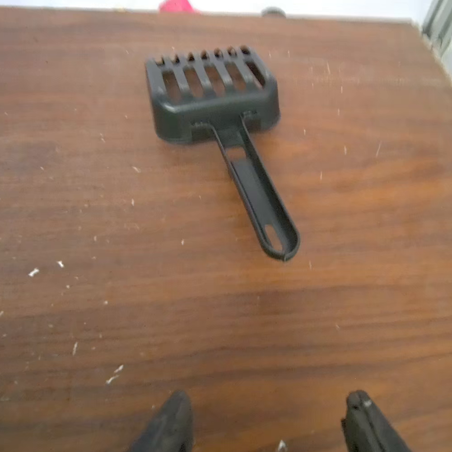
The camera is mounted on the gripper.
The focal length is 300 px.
L/R offset from the fingertips to the black slotted scoop at pixel (215, 92) (millimetres) = 39 left
forward reach from the jaw tips to the black slotted scoop at pixel (215, 92) (millimetres) = 180
wrist-cam vertical offset from the gripper axis to the black slotted scoop at pixel (215, 92) (millimetres) = 77 up
